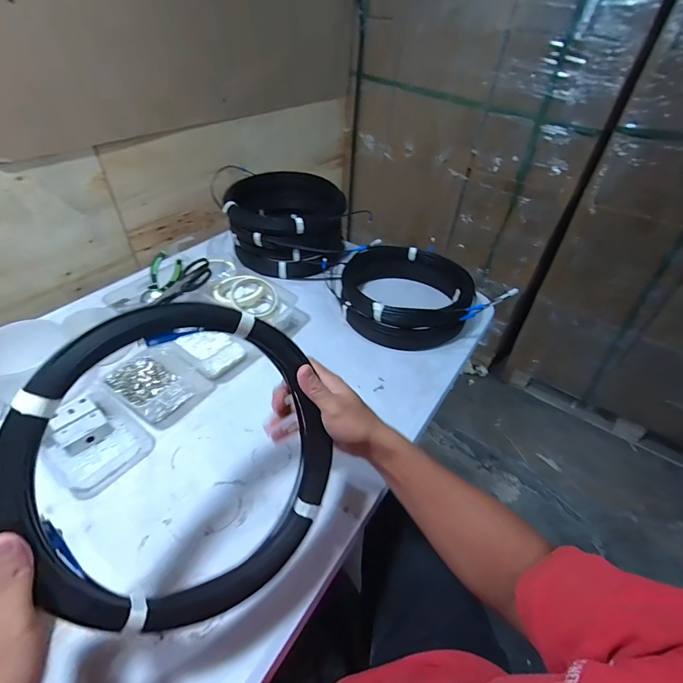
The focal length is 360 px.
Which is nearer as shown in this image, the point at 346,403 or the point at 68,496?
the point at 346,403

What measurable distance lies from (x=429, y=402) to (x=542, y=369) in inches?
43.21

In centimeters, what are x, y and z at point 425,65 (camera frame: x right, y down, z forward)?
(28.0, -92.1, 121.1)

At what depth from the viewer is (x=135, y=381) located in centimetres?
62.7

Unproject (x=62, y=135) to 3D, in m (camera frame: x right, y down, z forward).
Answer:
(-0.566, -0.418, 0.736)

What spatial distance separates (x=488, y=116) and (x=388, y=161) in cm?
40.1

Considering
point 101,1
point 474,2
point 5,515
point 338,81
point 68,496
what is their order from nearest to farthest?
1. point 5,515
2. point 68,496
3. point 101,1
4. point 474,2
5. point 338,81

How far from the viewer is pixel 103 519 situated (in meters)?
0.476

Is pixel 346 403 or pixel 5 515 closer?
pixel 5 515

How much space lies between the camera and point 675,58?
2.770 feet

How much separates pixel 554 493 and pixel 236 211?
134.4cm

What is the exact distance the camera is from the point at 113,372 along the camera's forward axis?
0.632 metres

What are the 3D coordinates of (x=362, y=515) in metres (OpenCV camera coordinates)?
(0.028, 0.234, 0.489)

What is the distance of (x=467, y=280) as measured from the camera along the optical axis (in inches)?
30.83

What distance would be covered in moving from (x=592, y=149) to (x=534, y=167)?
0.157 meters

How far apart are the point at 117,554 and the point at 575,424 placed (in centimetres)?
158.1

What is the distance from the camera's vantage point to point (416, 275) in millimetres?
881

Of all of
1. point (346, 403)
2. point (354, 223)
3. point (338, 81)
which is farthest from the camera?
point (354, 223)

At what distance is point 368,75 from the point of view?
1.311m

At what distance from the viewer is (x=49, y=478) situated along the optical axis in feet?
1.621

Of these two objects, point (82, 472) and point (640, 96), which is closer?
point (82, 472)

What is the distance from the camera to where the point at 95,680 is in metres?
0.359

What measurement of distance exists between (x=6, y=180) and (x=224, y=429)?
0.654 meters
